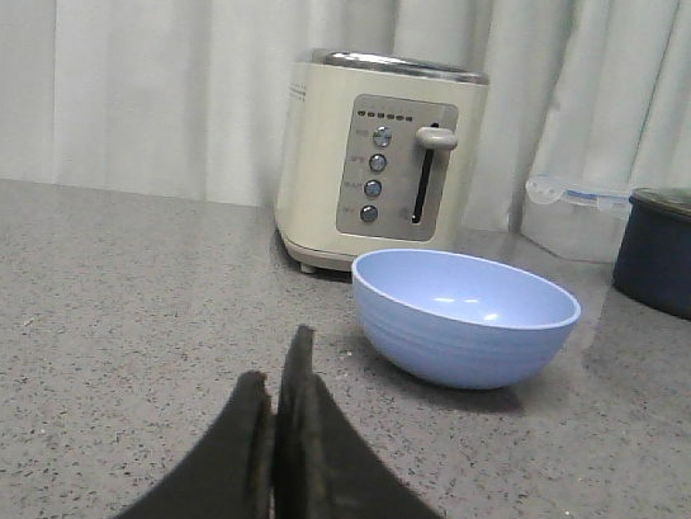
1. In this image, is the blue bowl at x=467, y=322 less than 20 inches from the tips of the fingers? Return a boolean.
True
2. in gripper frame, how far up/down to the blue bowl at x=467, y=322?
2.4 inches down
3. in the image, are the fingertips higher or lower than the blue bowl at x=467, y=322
Lower
